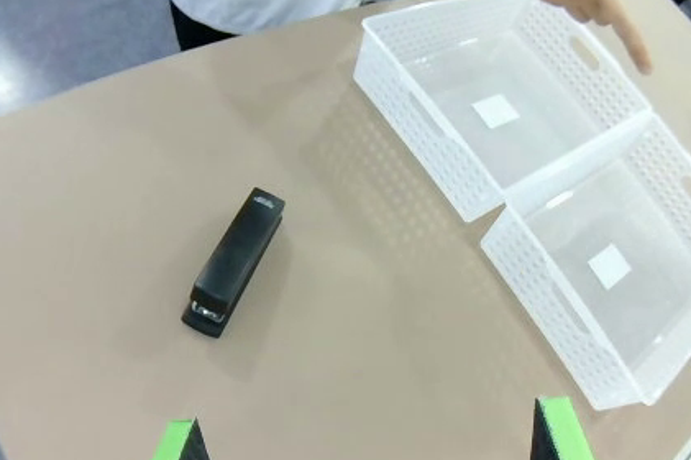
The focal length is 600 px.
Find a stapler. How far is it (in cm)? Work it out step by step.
Position in the image: (237, 263)
Edges: (197, 329), (269, 192)
Size in pixels = √((269 - 197)² + (329 - 192)²) = 155 px
Actual size ≈ 11.9 cm
Distance from the camera = focal length · actual size / size in pixels = 600 · 11.9 / 155 = 46.1 cm
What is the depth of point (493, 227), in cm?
50.6
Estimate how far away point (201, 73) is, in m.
0.551
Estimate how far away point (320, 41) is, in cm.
60.6
